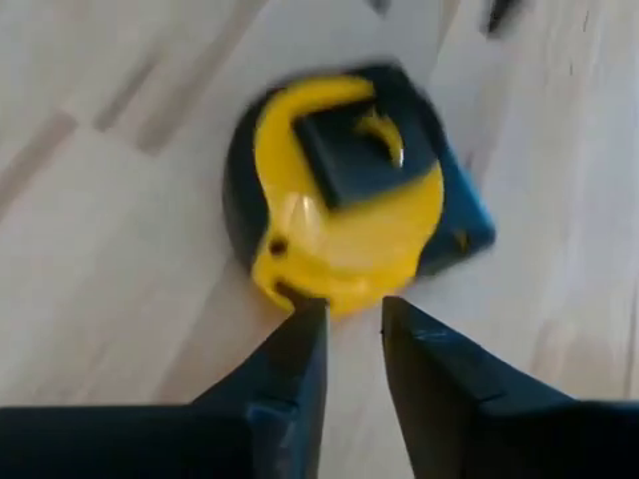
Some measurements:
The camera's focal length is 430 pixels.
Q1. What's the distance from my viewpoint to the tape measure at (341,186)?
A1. About 12.1 centimeters

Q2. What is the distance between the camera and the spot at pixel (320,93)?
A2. About 13.4 centimeters

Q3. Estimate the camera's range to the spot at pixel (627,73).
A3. About 25.5 centimeters

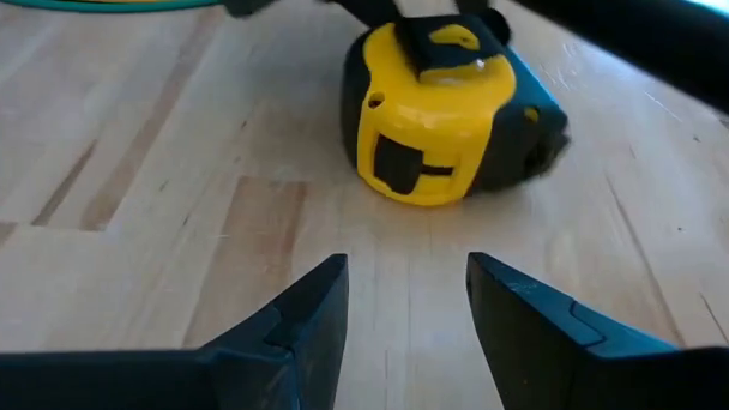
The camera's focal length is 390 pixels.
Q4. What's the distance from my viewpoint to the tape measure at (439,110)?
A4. About 14.1 centimeters

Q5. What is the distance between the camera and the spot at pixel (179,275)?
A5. About 14.4 centimeters

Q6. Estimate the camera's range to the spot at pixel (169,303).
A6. About 13.7 centimeters

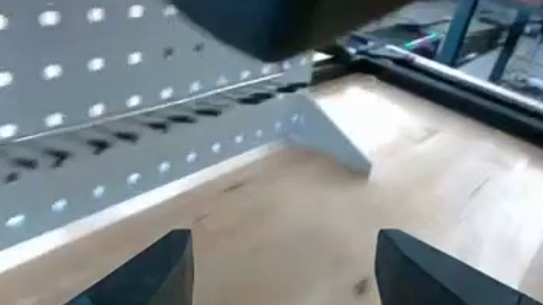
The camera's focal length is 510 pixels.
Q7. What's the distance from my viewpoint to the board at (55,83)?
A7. About 24.2 centimeters

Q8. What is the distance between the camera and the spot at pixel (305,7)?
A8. About 9.4 centimeters

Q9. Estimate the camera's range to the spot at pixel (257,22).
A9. About 9.7 centimeters

